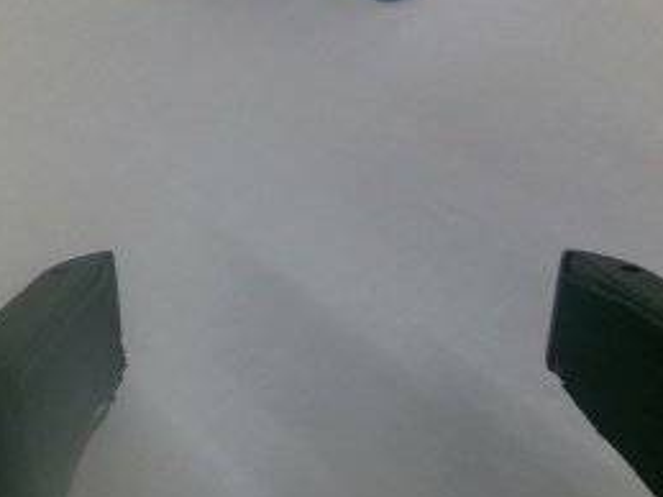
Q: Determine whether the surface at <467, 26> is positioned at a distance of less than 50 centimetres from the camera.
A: Yes.
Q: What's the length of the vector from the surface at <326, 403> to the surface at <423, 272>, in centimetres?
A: 4.1 centimetres.
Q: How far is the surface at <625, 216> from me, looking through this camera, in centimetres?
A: 15.1 centimetres.
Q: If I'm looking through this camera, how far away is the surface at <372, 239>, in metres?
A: 0.148 metres.
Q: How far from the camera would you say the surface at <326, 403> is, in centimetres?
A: 12.8 centimetres.
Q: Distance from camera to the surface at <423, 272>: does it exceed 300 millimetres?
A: No.
